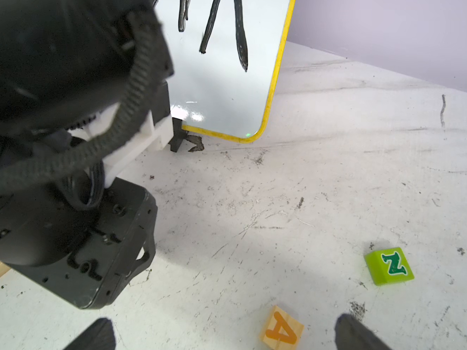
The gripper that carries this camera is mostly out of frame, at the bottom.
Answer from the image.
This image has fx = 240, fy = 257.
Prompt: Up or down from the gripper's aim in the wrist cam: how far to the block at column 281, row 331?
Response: 10.4 cm down

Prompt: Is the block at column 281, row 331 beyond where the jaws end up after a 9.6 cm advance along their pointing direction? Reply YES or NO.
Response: NO

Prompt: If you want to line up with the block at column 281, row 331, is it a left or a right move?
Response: right

